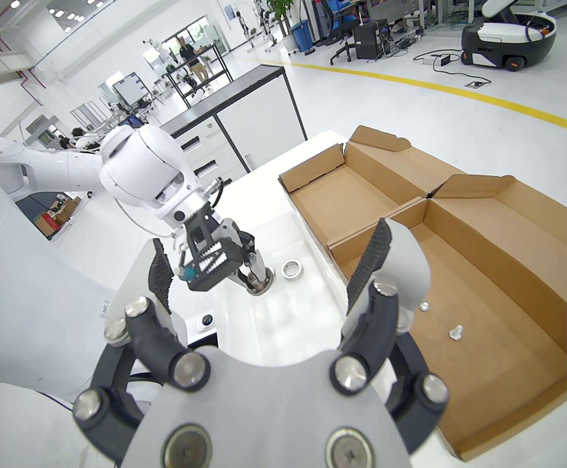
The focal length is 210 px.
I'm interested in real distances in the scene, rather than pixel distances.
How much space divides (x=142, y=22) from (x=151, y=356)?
22.520 feet

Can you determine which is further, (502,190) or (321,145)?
(321,145)

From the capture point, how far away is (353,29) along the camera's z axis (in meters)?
2.89

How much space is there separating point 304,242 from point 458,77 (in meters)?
2.57

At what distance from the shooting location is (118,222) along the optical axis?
2.70m

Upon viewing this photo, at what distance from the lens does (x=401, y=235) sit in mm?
89

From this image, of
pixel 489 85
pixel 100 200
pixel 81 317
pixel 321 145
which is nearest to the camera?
pixel 81 317

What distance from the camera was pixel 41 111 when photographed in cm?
459.8

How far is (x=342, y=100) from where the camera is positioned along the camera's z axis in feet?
8.05

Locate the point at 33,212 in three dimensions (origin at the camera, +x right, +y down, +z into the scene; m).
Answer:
(-3.801, -0.229, 3.216)

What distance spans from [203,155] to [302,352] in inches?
38.40

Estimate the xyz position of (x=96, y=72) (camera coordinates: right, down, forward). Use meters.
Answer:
(-4.033, -3.520, 4.638)

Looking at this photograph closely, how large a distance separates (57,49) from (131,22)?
171.4 centimetres

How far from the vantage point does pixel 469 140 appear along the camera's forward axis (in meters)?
1.37

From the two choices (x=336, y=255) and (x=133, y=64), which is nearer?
(x=336, y=255)

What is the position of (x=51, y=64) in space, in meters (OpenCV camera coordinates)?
(-4.891, -3.601, 4.279)

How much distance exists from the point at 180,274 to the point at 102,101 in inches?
270.40

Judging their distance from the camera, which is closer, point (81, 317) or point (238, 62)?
point (81, 317)

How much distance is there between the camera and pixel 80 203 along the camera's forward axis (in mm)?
4093

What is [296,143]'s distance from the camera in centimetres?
115.1

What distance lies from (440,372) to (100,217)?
3.93 m

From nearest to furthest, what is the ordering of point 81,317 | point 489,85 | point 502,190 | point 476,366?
1. point 476,366
2. point 81,317
3. point 502,190
4. point 489,85

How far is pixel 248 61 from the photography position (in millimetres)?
4726
